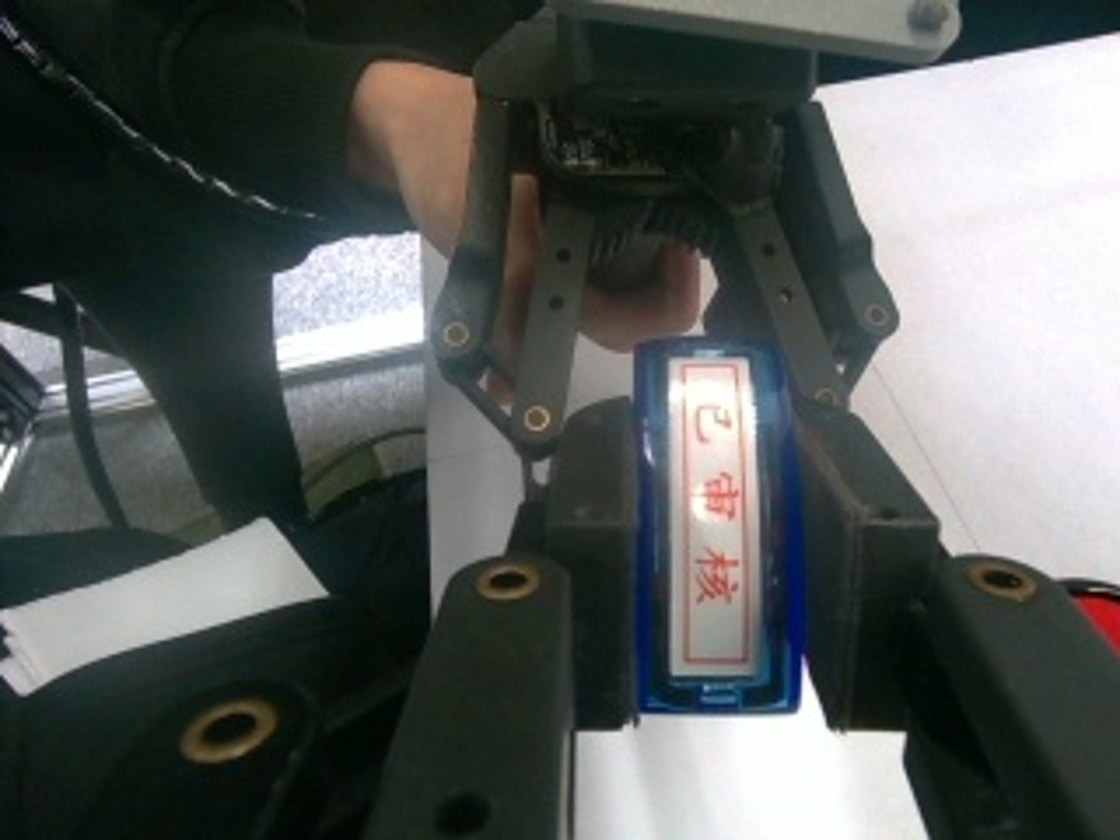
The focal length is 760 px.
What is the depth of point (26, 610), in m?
0.278
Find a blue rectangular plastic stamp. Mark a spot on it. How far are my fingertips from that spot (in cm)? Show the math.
Where the fingertips would meet: pixel (699, 463), depth ≈ 11.2 cm
Blue rectangular plastic stamp: pixel (719, 484), depth ≈ 9.4 cm
Ahead = object depth − fingertip depth = 9.4 − 11.2 = -1.8 cm
Right of the fingertips ≈ 0.1 cm
Down from the fingertips ≈ 0.2 cm
Total distance = √(ahead² + right² + down²) = √((-1.8)² + 0.1² + 0.2²) = 1.8 cm
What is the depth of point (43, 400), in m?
1.427
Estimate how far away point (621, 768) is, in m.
0.238
